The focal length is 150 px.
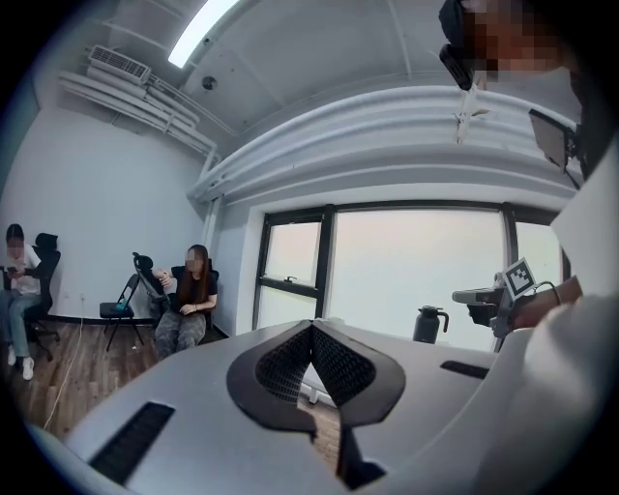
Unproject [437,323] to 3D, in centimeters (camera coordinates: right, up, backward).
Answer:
(67.7, -39.9, -57.7)

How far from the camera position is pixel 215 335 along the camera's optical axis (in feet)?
5.343

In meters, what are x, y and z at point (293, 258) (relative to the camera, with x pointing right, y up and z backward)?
(-0.184, -0.117, -1.639)

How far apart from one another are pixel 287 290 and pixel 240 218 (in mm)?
1085

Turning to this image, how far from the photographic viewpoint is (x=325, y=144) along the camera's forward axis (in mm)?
883

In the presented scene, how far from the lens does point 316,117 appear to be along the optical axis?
0.681 meters

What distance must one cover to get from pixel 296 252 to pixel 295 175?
2.695ft

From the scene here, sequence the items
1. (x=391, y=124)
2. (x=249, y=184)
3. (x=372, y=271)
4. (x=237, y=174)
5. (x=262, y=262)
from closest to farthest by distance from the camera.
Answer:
(x=391, y=124) < (x=372, y=271) < (x=237, y=174) < (x=249, y=184) < (x=262, y=262)

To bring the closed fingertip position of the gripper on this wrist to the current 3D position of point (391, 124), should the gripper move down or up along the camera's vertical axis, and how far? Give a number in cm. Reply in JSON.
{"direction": "up", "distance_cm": 79.1}

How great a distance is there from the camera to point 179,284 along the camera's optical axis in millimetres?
1100

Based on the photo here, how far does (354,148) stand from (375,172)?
9.79 inches

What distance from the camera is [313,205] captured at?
150.3 cm

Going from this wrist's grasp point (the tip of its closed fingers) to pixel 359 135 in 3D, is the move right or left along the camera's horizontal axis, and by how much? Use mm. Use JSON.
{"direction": "right", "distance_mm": 305}

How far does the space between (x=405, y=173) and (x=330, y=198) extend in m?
0.661

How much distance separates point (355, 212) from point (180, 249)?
2.407 m

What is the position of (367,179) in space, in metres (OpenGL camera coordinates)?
(0.437, 0.528, -1.016)

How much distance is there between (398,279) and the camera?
3.576 ft

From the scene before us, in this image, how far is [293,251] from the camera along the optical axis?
5.415 feet

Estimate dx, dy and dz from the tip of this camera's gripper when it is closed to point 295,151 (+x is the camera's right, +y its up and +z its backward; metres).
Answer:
(-0.116, 0.787, -0.872)

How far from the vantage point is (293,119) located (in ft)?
2.458

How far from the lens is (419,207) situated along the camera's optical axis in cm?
105.4

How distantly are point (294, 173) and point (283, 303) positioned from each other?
141.0 centimetres

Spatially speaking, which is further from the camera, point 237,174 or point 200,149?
point 200,149

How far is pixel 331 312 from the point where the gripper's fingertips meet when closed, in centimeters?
138.1

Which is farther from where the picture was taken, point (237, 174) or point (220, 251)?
point (220, 251)

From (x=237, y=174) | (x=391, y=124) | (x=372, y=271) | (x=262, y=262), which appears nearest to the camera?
(x=391, y=124)
